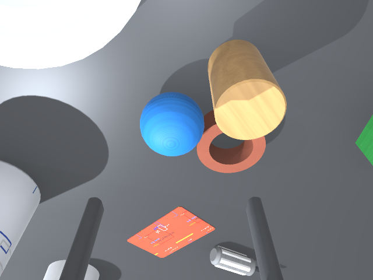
Along the viewing direction, how far away is the ball (cm)? 16.1 centimeters
How much space is there between your fingertips and the card (cm)? 18.0 centimeters
How far does the TCP still need to travel forward to reach the level of the roll of tape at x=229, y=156 (cm)? 7.9 centimeters
